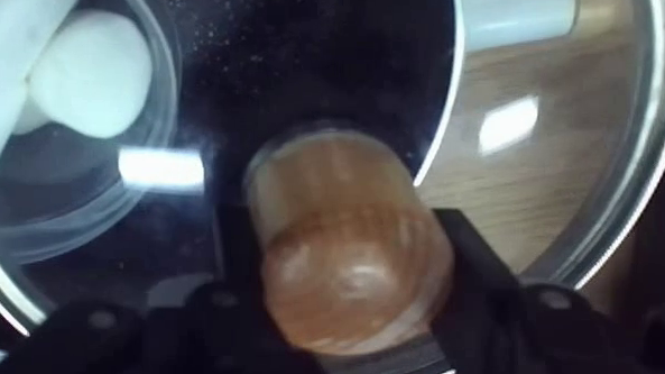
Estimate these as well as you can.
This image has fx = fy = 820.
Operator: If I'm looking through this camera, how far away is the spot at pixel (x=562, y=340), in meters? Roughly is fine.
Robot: 0.12
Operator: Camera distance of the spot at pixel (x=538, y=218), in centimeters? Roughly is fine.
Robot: 35
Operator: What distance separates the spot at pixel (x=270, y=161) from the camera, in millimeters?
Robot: 169
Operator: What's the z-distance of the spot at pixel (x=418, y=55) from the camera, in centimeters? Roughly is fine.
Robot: 19
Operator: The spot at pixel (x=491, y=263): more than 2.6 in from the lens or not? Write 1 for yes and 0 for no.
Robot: 1
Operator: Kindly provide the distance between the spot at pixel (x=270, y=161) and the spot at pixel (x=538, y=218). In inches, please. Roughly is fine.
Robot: 8
